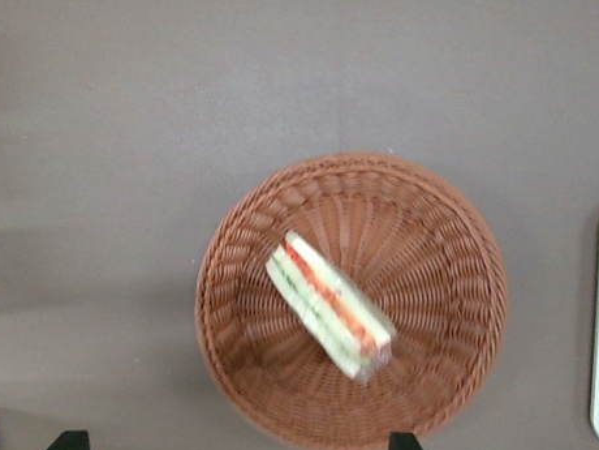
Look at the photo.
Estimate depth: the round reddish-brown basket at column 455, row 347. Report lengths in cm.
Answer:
I'd estimate 50.8 centimeters.
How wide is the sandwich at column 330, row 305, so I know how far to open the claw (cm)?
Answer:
5.4 centimeters wide.
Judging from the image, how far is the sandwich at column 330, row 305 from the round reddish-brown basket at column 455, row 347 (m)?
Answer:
Around 0.160 meters, point to point.
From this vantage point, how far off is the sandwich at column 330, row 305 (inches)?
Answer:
Somewhere near 17.1 inches.
